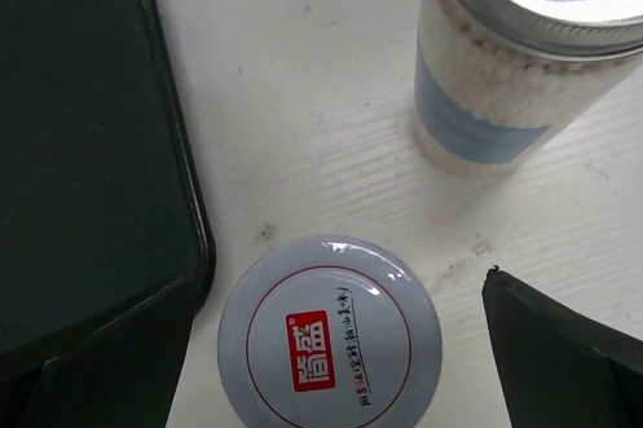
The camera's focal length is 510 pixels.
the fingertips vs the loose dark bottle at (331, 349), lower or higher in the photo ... Higher.
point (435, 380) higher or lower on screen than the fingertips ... Lower.
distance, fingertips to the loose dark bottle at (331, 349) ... 0.024m.
